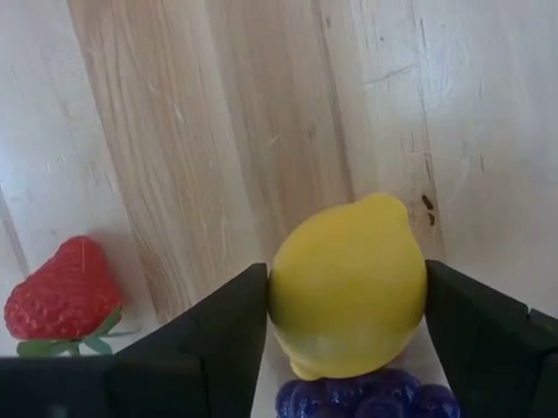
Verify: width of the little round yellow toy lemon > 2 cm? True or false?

True.

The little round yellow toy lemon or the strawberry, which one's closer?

The little round yellow toy lemon.

